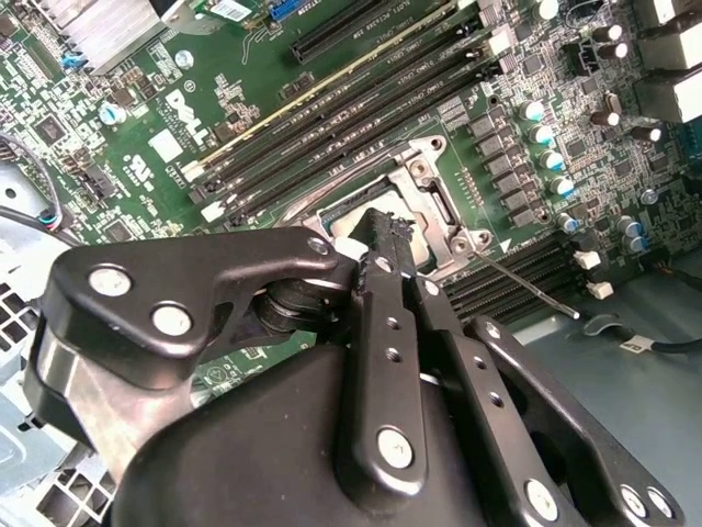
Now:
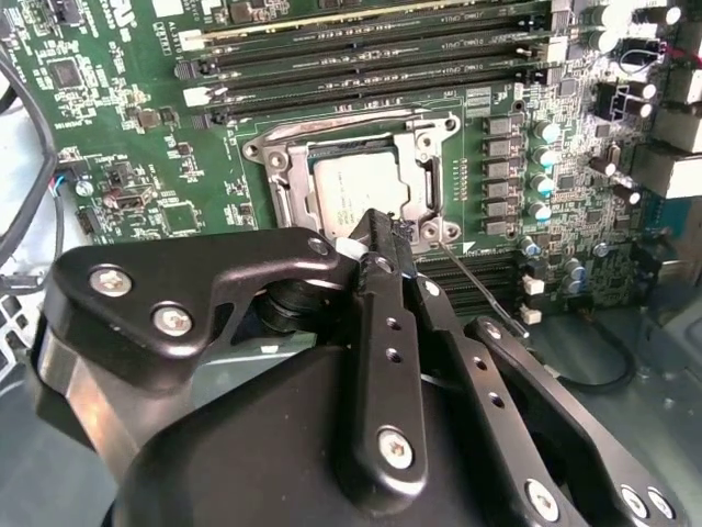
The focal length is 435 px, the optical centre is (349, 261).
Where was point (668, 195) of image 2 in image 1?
[684, 120]
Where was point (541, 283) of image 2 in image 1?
[594, 254]
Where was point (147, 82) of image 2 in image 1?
[176, 215]
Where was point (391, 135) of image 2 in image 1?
[386, 176]
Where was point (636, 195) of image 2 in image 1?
[656, 131]
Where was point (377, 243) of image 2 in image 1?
on the gripper
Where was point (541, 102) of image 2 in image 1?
[513, 88]
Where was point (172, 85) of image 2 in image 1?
[194, 209]
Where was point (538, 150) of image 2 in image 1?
[532, 131]
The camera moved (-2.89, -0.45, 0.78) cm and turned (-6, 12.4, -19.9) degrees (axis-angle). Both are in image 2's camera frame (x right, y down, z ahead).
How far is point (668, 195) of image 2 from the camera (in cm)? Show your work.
Match in image 1: (684, 120)
Lens distortion: small
Without the rotation = (684, 120) rotated by (6, -12.4, 19.9) degrees = (591, 187)
Disparity in x = 591 - 668 = -77 px
Pixels from centre = 591 - 349 = 242 px
Depth = (focal length * move right - pixels from centre * move ahead) / disparity = (435 * (-2.89) - 242 * 0.78) / (-77) = (-1257.15 - 188.76) / (-77) = -1445.91 / (-77) = 18.8 cm
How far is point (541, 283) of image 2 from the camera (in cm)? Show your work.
Match in image 1: (594, 254)
Lens distortion: small
Without the rotation = (594, 254) rotated by (6, -12.4, 19.9) degrees = (480, 273)
Disparity in x = 480 - 541 = -61 px
Pixels from centre = 480 - 349 = 131 px
Depth = (focal length * move right - pixels from centre * move ahead) / disparity = (435 * (-2.89) - 131 * 0.78) / (-61) = (-1257.15 - 102.18) / (-61) = -1359.33 / (-61) = 22.3 cm
